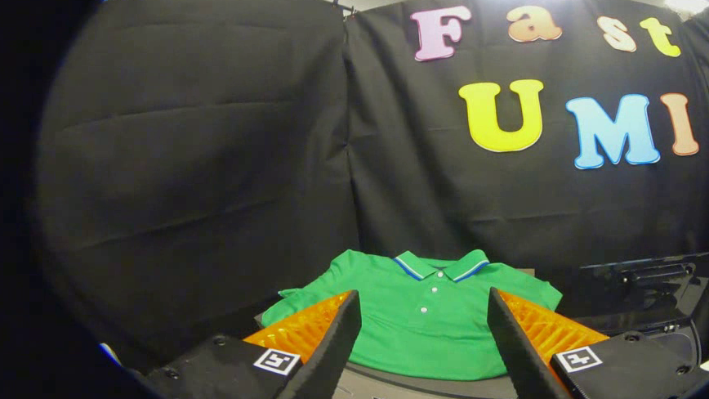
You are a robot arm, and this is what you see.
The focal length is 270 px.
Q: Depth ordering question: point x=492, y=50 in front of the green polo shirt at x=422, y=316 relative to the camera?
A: no
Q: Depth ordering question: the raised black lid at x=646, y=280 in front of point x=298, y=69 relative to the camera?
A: yes
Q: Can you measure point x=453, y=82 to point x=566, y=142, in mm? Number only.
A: 519
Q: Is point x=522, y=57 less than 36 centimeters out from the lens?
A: no
